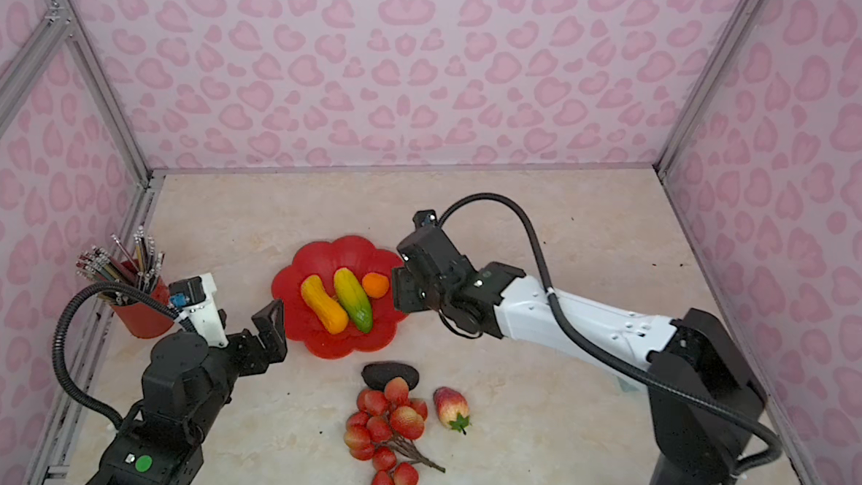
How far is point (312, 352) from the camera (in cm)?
89.8
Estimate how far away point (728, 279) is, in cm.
107.5
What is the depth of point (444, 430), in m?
0.852
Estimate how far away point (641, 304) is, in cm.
101.7
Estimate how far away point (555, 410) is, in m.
0.883
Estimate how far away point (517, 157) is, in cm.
125.4
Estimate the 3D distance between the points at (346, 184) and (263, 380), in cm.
46.9
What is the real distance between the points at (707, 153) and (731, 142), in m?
0.071
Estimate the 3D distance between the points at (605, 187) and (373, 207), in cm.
51.8
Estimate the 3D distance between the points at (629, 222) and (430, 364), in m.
0.541
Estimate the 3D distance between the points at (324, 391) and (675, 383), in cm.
58.2
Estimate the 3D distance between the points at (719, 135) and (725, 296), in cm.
32.0
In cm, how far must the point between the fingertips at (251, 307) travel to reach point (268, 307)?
7.7
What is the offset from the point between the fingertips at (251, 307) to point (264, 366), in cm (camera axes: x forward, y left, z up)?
-8.7, -3.6, -5.8
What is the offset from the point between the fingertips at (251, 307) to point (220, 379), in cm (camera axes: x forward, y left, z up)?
-13.2, 0.6, -6.1
